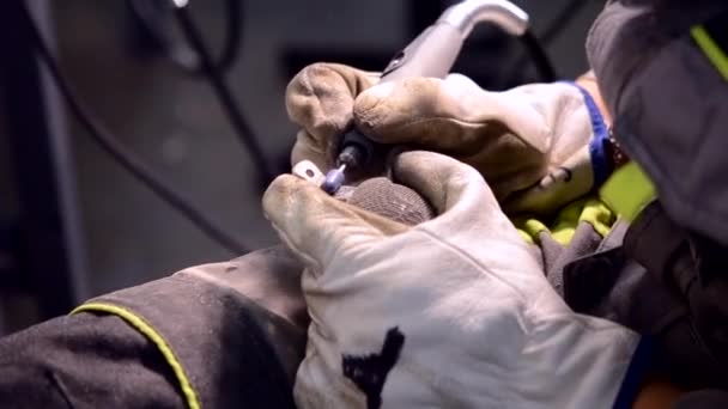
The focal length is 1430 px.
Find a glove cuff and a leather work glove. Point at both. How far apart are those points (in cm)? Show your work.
Glove cuff: at (598, 139), depth ≈ 93.3 cm
Leather work glove: at (456, 128), depth ≈ 87.1 cm
Offset across the image ≈ 9.6 cm
Depth offset = 93.3 - 87.1 = 6.2 cm
Distance = √(offset across the image² + depth offset²) = √(9.6² + 6.2²) = 11.4 cm
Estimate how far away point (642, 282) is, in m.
0.805
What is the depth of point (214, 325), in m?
0.792
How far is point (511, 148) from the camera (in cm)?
88.8
